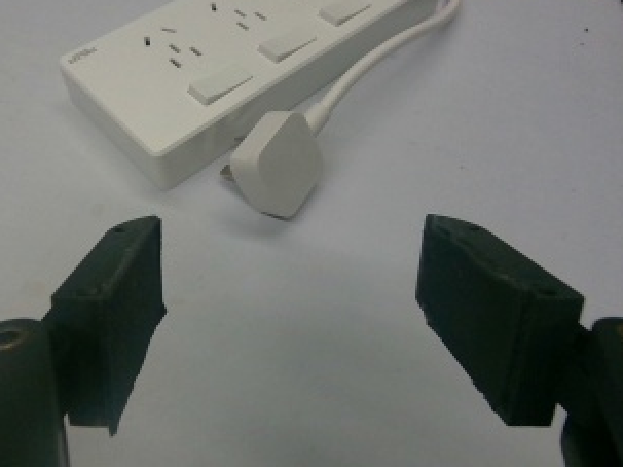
How much is the width of the plug at 274,169?

0.037 m

